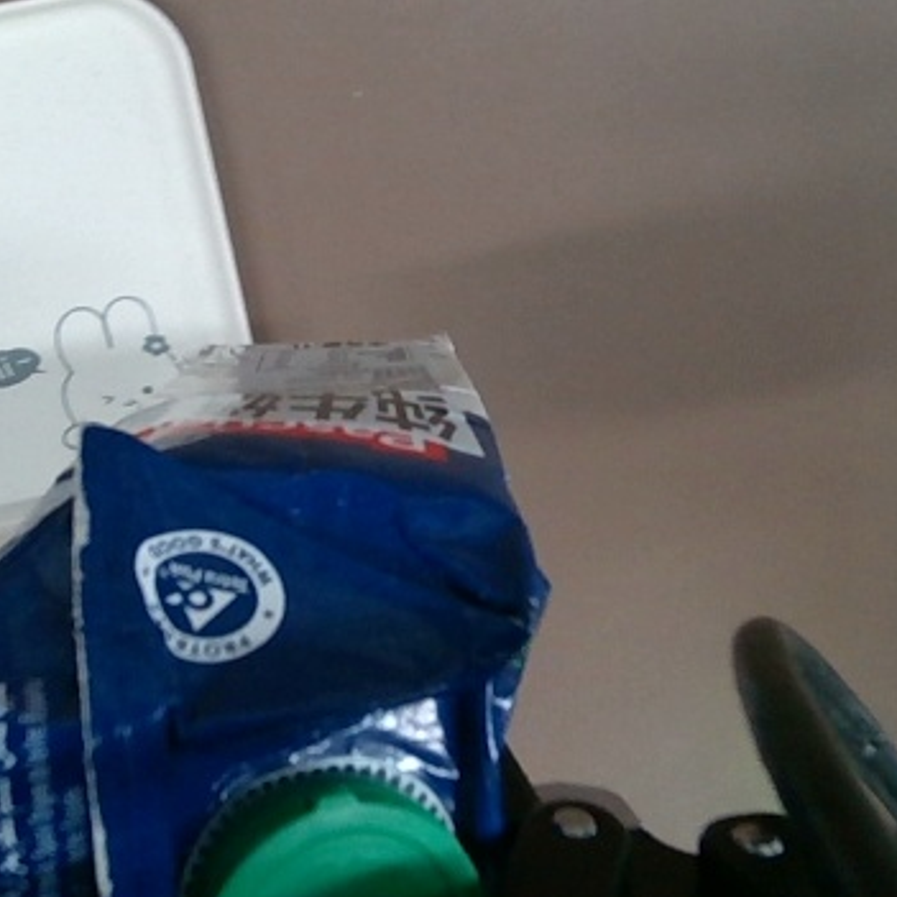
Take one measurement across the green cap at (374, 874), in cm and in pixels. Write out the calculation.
True span ≈ 2.9 cm
Opposite edges: (190, 874), (476, 874)
Apparent span = 476 − 190 = 286 px
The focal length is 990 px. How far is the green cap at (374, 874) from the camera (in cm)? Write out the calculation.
Distance from the camera = focal length × true span ÷ apparent span = 990 × 2.9 ÷ 286 = 10.0 cm
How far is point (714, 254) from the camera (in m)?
0.450
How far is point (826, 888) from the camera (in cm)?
9.2
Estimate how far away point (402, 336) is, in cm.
43.8
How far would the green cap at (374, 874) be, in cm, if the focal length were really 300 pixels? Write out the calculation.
Distance from the camera = focal length × true span ÷ apparent span = 300 × 2.9 ÷ 286 = 3.0 cm
